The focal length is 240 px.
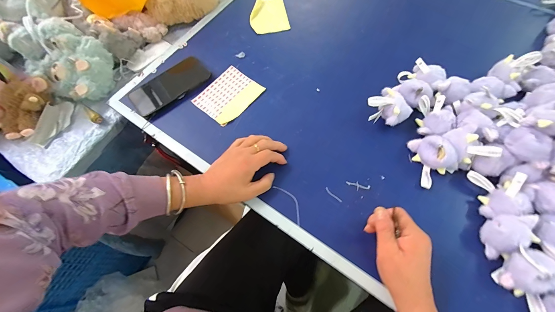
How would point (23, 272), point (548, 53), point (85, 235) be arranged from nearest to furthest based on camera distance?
point (23, 272) → point (85, 235) → point (548, 53)

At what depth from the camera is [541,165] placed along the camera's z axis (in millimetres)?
356

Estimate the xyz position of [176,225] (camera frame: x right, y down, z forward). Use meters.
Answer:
(-0.375, 0.260, 0.908)

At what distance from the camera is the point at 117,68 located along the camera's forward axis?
1.893 feet

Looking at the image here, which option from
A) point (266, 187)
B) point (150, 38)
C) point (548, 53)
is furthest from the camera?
point (150, 38)

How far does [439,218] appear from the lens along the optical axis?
38.9 cm

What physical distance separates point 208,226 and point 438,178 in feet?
2.632

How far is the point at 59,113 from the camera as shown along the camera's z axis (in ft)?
1.696

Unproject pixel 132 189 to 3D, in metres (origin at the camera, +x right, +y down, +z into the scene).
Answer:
(-0.197, 0.045, 0.332)

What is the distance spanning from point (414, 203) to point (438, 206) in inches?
1.41

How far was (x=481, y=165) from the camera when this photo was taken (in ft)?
1.290

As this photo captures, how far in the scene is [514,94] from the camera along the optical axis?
43.8cm

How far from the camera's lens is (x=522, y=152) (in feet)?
1.200

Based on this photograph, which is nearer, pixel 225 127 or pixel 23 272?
pixel 23 272

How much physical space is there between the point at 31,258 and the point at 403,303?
407 millimetres

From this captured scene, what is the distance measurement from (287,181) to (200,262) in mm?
264

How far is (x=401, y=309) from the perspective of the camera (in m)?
0.299

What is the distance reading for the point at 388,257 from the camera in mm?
307

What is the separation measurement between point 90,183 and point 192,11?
0.493 m

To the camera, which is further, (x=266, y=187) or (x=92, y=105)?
(x=92, y=105)

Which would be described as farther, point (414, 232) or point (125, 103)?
point (125, 103)

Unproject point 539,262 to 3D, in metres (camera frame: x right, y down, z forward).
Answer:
(0.343, 0.139, 0.320)

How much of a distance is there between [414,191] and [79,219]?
1.570 ft
